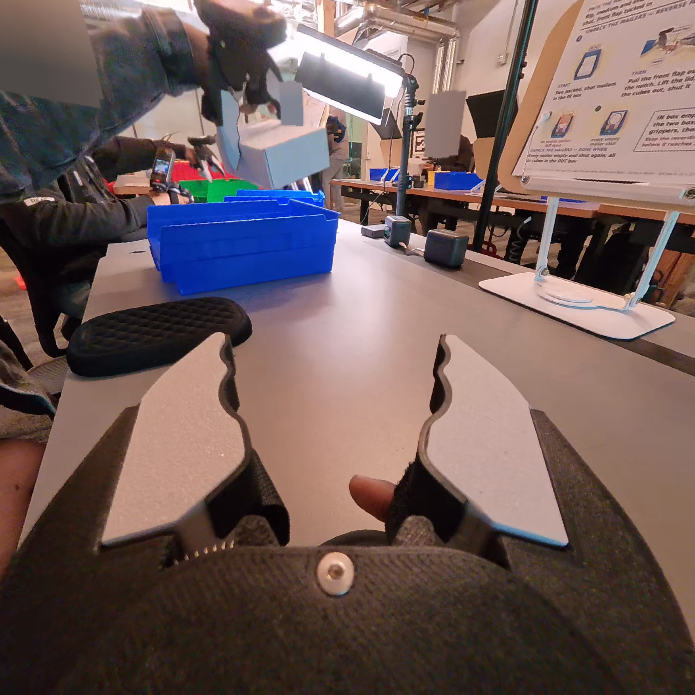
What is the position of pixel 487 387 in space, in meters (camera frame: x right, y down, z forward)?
(0.042, 0.012, 0.097)

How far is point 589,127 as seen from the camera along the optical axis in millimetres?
432

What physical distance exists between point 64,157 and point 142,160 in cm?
84.4

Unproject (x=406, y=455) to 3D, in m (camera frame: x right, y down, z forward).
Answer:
(0.043, 0.080, 0.236)

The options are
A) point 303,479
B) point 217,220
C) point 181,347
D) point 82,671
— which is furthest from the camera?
point 217,220

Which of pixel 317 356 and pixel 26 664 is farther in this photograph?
pixel 317 356

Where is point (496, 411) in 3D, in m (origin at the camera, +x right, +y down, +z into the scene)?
(0.040, 0.018, 0.088)

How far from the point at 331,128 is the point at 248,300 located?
3951 millimetres

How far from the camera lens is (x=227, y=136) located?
0.44m

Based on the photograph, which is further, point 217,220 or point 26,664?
point 217,220

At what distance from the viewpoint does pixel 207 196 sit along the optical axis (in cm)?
134.8

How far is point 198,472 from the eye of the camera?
6.8cm

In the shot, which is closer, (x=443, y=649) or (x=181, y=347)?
(x=443, y=649)

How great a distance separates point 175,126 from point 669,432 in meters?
6.57

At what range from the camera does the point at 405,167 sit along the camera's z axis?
95.6 centimetres

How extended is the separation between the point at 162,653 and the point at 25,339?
2342 millimetres

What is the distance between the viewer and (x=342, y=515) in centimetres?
19.3

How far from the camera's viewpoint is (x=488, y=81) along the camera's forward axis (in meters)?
4.64

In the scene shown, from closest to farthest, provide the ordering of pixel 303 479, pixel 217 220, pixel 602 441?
pixel 303 479 → pixel 602 441 → pixel 217 220

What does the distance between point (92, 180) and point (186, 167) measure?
513 mm

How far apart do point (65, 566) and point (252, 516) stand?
0.03m

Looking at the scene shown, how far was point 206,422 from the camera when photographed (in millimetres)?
80

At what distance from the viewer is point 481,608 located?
0.05 metres
